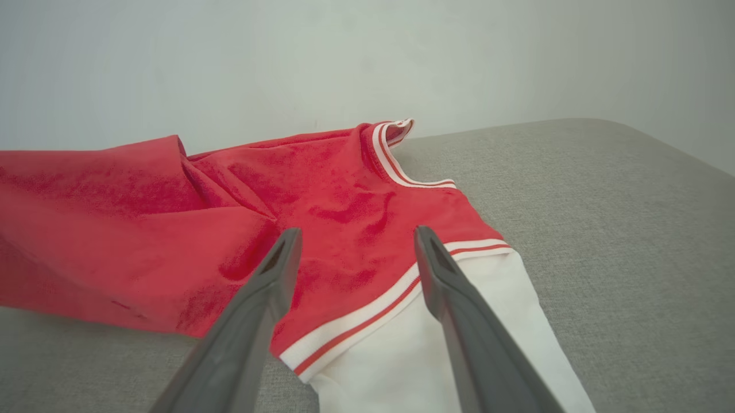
Operator: Now find how far the point at (542, 86) is from the point at (324, 50). I need it in centimetres. Answer in JSON.
Robot: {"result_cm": 40.2}
Operator: How far from the camera would you say the point at (438, 61) is, in centimetres? Answer in JSON.
Robot: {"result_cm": 49.1}
Operator: What's the distance from my viewpoint to the point at (324, 50), in centimetres? Answer in JSON.
Robot: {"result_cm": 48.6}
